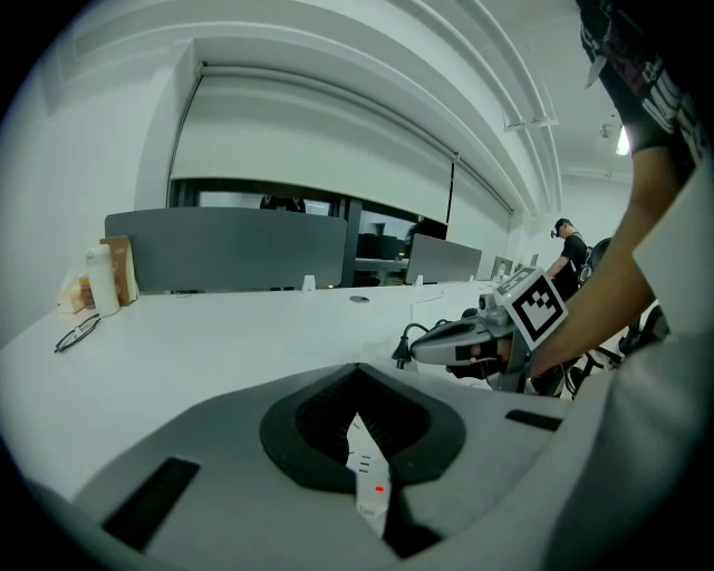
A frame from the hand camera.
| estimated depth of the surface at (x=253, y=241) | 43.7 cm |
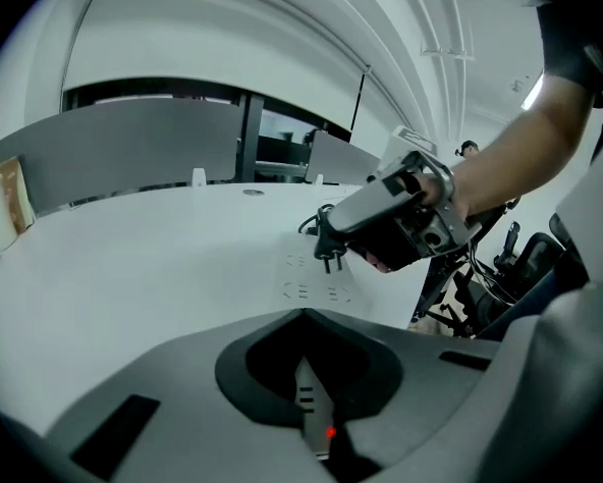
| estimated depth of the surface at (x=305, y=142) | 95.6 cm |
